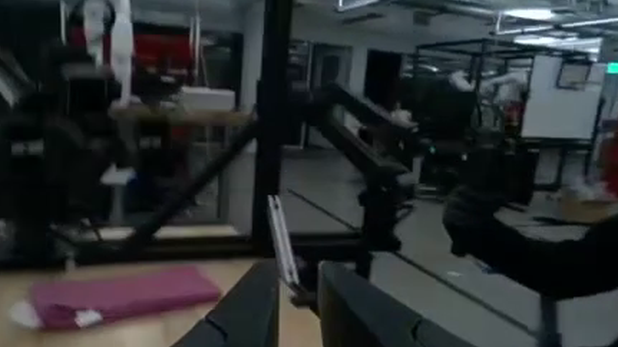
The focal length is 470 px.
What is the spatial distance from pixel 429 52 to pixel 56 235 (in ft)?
15.766

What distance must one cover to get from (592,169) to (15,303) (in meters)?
4.846

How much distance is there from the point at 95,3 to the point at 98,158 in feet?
6.755

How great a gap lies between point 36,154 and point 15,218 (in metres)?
0.221

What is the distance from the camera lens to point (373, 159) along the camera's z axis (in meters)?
0.849

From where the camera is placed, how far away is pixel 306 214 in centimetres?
361.8

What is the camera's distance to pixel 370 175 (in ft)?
2.813

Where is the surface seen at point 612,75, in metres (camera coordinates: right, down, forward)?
(2.696, -0.865, 4.524)

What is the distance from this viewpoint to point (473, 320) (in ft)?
8.401

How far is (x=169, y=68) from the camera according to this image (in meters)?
3.418

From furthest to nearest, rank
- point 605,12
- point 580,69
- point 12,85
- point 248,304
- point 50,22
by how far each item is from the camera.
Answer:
point 605,12 > point 580,69 > point 50,22 > point 12,85 > point 248,304

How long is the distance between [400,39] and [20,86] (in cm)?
475.0

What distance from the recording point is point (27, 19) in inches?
153.09

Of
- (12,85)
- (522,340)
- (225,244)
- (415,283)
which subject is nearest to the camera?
(12,85)

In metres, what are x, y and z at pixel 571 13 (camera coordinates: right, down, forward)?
(2.489, -1.518, 4.840)

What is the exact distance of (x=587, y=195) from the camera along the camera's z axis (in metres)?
4.405

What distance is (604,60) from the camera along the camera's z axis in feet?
15.106

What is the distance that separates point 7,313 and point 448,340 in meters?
0.586

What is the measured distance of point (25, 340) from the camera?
450 millimetres

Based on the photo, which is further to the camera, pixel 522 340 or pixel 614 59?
pixel 614 59

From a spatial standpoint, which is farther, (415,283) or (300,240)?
(415,283)

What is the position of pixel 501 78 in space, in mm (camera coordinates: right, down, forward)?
(1870, -927, 4868)
